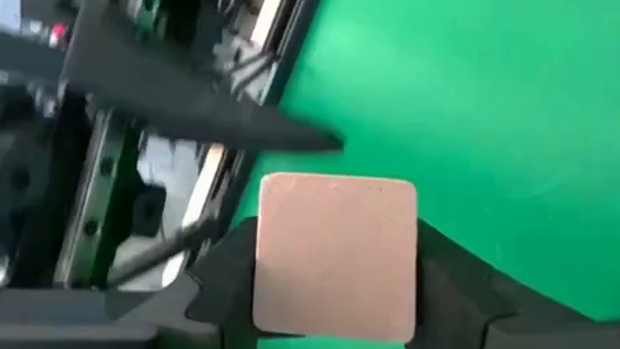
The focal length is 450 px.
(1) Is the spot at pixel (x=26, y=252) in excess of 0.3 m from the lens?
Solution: no
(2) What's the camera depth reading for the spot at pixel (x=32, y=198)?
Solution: That's 0.130 m.
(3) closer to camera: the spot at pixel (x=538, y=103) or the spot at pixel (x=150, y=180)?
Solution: Looks like the spot at pixel (x=150, y=180).
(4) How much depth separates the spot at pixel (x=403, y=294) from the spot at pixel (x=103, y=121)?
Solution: The spot at pixel (x=103, y=121) is 0.056 m farther back.
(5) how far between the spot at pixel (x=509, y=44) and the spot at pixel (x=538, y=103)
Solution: Looks like 0.046 m.
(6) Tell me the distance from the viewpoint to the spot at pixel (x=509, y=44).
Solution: 0.268 m or so.
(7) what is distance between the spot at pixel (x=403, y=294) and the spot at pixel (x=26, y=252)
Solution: I get 0.117 m.
